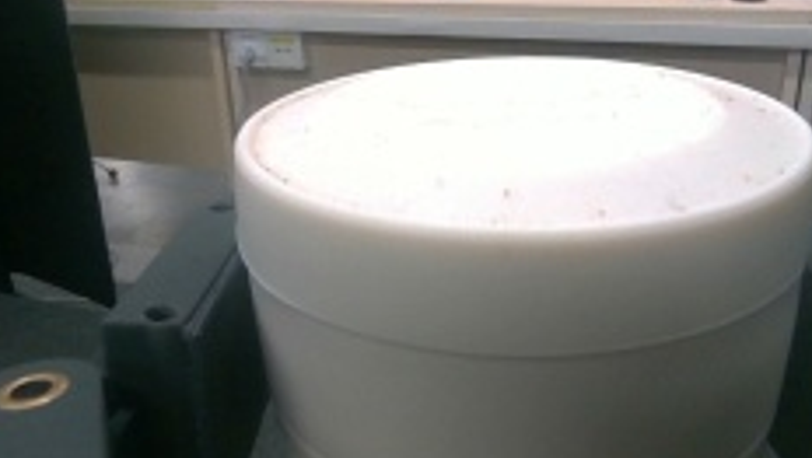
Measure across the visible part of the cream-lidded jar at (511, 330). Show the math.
Real size: about 5.0 cm
Opposite edges: (260, 330), (792, 330)
Size in pixels = 792 - 260 = 532 px
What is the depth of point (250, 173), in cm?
6.9
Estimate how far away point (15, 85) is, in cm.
143.5
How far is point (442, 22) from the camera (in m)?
1.508
